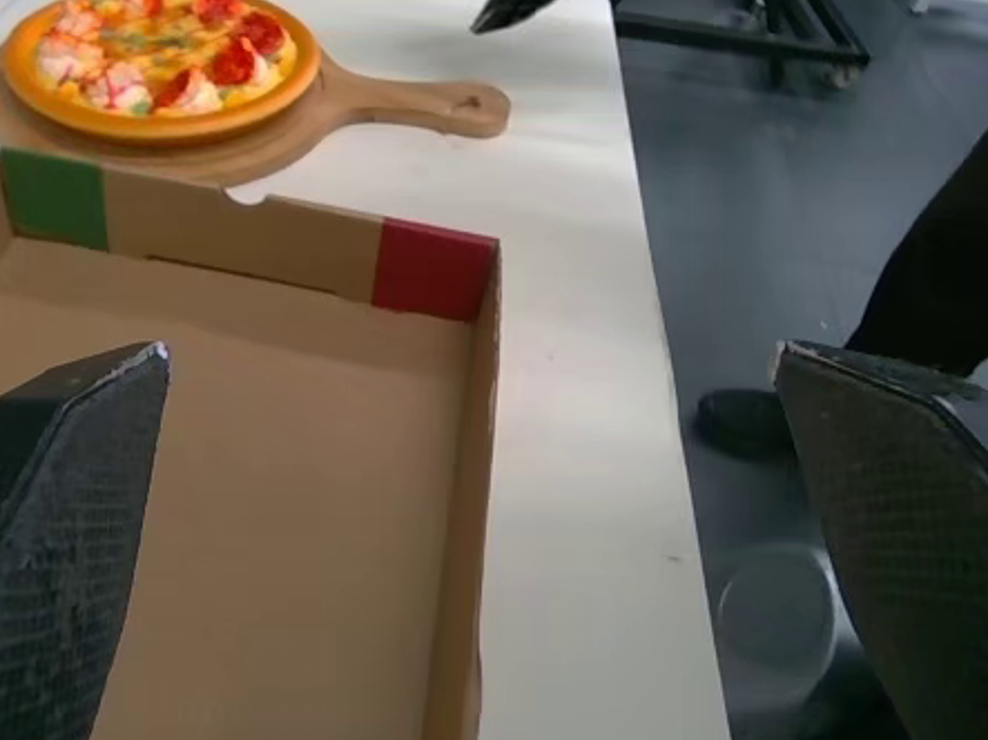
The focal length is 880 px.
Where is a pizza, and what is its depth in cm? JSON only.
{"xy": [137, 50], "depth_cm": 44.8}
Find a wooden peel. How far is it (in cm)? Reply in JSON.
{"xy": [465, 108], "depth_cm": 48.2}
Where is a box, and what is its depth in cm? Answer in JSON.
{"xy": [295, 669], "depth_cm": 25.6}
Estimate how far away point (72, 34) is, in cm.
44.7
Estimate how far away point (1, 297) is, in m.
0.353
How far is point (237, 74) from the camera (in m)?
0.440
